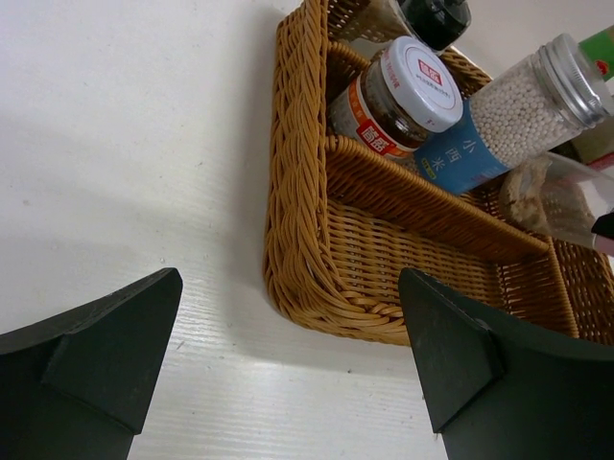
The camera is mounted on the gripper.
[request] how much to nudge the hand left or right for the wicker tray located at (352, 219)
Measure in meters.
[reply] right by 0.044
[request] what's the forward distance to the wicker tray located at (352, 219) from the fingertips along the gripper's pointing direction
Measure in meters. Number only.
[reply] 0.105
